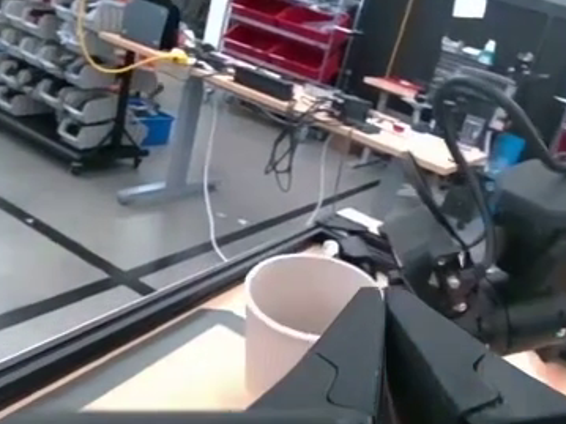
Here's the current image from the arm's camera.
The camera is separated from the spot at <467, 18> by 398.3 cm.
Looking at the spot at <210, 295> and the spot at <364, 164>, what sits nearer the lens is the spot at <210, 295>.
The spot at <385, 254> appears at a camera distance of 66.9 cm.
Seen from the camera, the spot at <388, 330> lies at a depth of 8.7 cm.
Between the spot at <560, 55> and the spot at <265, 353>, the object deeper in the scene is the spot at <560, 55>.
